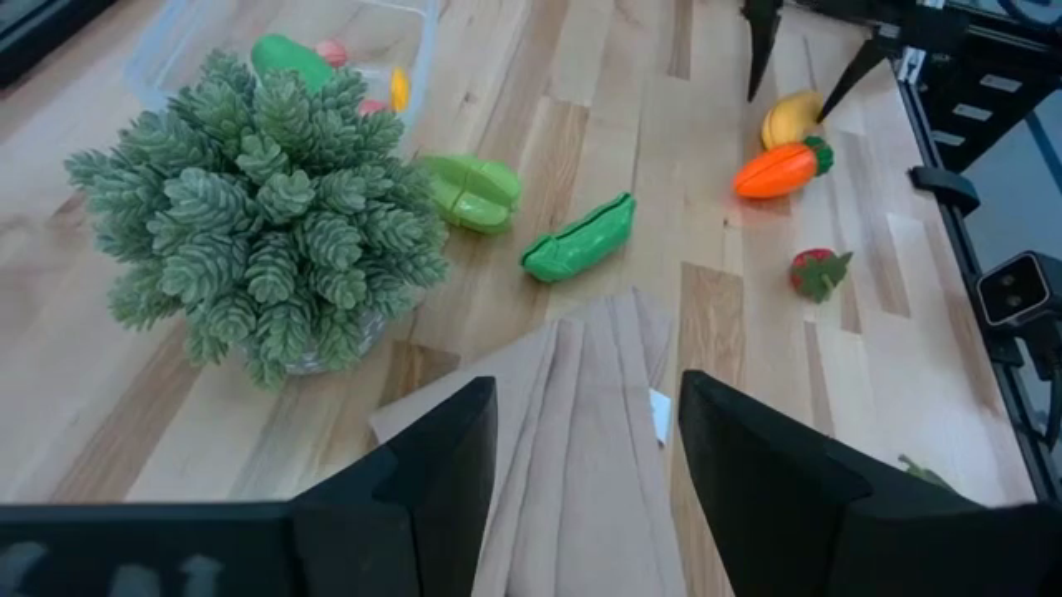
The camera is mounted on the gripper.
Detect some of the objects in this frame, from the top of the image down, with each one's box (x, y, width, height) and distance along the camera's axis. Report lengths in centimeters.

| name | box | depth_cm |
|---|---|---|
| green toy cucumber | [251, 33, 83, 60] | 36.6 |
| green potted plant | [66, 51, 380, 337] | 20.9 |
| orange toy carrot | [733, 136, 100, 63] | 41.5 |
| green toy cucumber | [421, 156, 100, 78] | 34.8 |
| green toy cucumber | [521, 192, 115, 90] | 34.7 |
| red toy strawberry | [790, 249, 63, 54] | 37.2 |
| beige cloth | [370, 290, 315, 307] | 26.6 |

